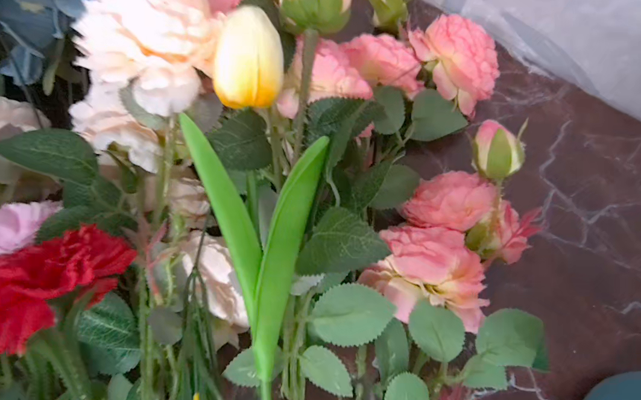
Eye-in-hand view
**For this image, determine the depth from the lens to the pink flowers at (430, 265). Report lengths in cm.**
Somewhere near 22.1 centimetres.

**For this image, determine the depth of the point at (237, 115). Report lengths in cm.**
Somewhere near 18.8 centimetres.

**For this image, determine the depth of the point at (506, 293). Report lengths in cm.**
Somewhere near 28.6 centimetres.

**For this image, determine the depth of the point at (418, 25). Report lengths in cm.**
Somewhere near 35.3 centimetres.

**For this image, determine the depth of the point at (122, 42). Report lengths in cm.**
Somewhere near 17.5 centimetres.

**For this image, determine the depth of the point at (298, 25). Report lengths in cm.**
Somewhere near 20.4 centimetres.

